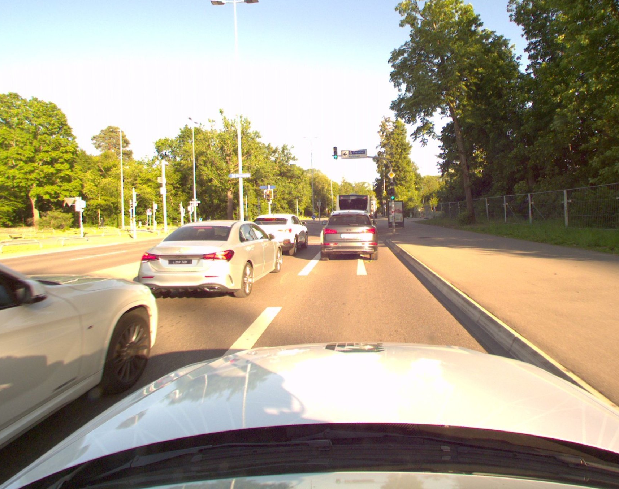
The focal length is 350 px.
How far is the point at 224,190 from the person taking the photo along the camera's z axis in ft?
218

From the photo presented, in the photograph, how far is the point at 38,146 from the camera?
57863mm

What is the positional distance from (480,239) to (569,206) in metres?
5.36

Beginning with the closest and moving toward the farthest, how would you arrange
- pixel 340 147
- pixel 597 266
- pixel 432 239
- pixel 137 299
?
pixel 137 299 < pixel 597 266 < pixel 432 239 < pixel 340 147

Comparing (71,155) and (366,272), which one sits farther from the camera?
(71,155)

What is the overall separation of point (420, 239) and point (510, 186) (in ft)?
46.9

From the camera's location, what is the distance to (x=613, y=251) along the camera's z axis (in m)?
8.48

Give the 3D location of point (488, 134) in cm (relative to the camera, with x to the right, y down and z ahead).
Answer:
(1409, -846, 2534)

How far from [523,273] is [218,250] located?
592 cm

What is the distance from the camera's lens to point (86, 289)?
2.96m

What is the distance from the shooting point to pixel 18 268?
8.27 ft

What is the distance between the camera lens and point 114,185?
206ft

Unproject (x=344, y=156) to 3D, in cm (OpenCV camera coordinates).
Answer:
(250, -586, 2306)

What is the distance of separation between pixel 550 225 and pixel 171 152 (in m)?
80.1

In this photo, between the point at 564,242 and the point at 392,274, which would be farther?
the point at 564,242

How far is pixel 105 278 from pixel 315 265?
737 cm

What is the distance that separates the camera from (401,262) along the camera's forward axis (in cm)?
1063

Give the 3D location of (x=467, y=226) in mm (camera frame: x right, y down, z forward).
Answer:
(10200, -1089, 21358)

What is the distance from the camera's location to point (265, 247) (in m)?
8.16

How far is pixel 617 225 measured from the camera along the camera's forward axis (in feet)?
39.3

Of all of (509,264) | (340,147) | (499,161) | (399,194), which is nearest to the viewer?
(509,264)

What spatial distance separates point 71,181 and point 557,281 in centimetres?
7203

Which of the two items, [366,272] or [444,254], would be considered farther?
[444,254]
